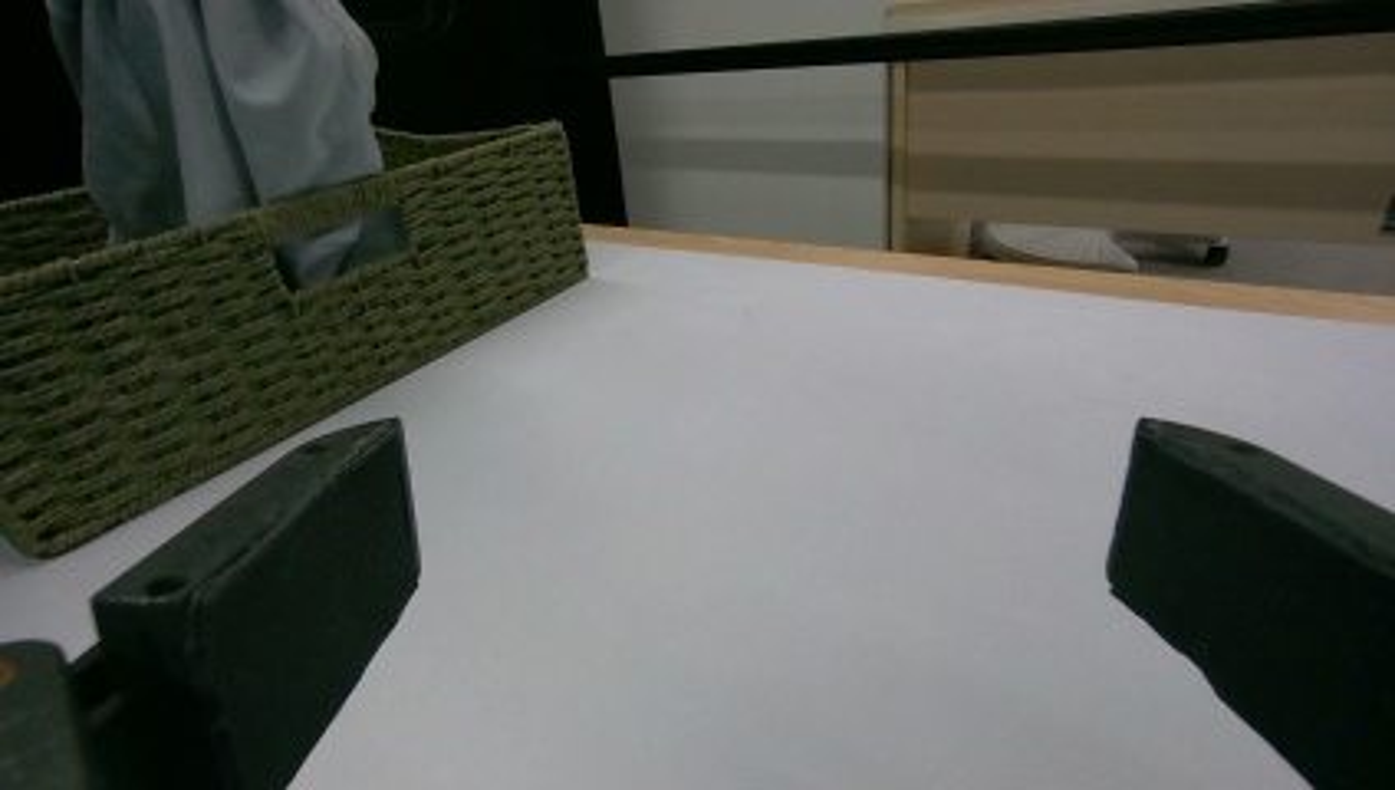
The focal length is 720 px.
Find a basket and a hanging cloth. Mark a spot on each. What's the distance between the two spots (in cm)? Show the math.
Basket: at (248, 347), depth ~ 37.3 cm
Hanging cloth: at (212, 100), depth ~ 36.6 cm
Offset across the image ~ 12.8 cm
Depth offset = 37.3 - 36.6 = 0.7 cm
Distance = sqrt(offset across the image**2 + depth offset**2) = sqrt(12.8**2 + 0.7**2) = 12.8 cm
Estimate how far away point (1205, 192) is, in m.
1.233
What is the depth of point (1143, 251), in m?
1.832
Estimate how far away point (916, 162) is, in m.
1.511
